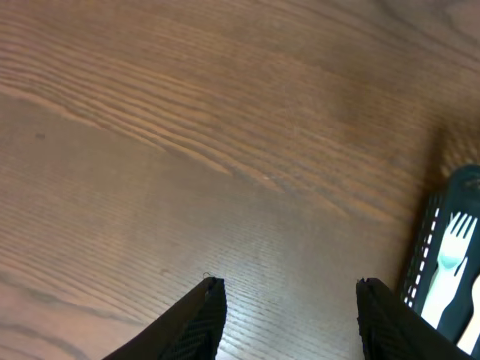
How far must the end effector move forward until its tips are level with the white handle seen at x=466, y=344?
[A] 3.7 cm
[B] 14.7 cm
[C] 7.3 cm
[D] 1.8 cm
B
Wrist camera view: which way, up or down, to aim the gripper at the white handle seen at x=466, y=344?
[A] down
[B] up
A
Lateral offset, tool tip to the white handle seen at x=466, y=344?
[A] 18.0 cm to the left
[B] 18.0 cm to the right
B
